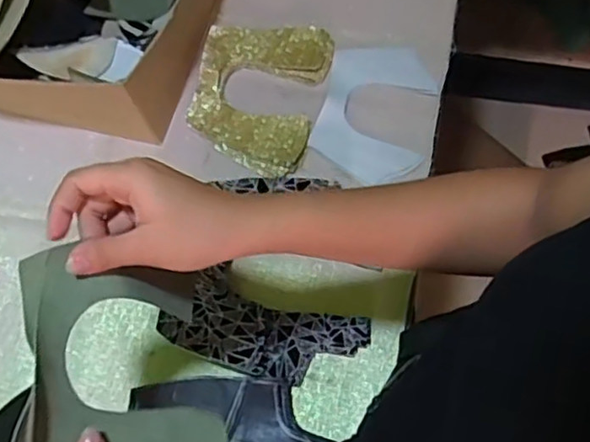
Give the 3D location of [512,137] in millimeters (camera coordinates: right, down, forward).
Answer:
(527, -201, 1571)

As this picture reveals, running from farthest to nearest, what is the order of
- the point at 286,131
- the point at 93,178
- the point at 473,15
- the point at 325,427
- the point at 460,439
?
the point at 473,15, the point at 286,131, the point at 325,427, the point at 93,178, the point at 460,439

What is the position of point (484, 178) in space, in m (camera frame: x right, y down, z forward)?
(0.123, -0.027, 0.423)

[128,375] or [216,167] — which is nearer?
[128,375]

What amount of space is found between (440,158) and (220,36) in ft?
2.699

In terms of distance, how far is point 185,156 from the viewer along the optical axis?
27.44 inches

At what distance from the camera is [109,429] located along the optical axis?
378mm

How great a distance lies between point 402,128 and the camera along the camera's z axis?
2.278 ft

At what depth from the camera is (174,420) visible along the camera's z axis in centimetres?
39.9

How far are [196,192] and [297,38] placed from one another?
0.380m

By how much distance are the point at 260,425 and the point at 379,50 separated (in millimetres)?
418

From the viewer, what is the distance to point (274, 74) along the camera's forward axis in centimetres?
71.9

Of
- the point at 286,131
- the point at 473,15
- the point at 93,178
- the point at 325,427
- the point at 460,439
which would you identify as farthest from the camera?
the point at 473,15

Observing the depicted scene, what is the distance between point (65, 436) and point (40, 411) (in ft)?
0.066

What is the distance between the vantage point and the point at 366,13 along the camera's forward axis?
2.451 feet

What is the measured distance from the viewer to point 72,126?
2.307 feet

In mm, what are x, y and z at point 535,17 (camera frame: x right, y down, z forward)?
(455, -384, 1242)

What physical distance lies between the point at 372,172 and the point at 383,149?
0.026 m

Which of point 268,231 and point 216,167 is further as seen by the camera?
point 216,167

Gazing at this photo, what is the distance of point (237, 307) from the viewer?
1.960ft

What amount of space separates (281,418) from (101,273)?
0.778 ft

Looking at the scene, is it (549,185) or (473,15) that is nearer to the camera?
(549,185)

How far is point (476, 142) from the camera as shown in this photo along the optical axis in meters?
1.458
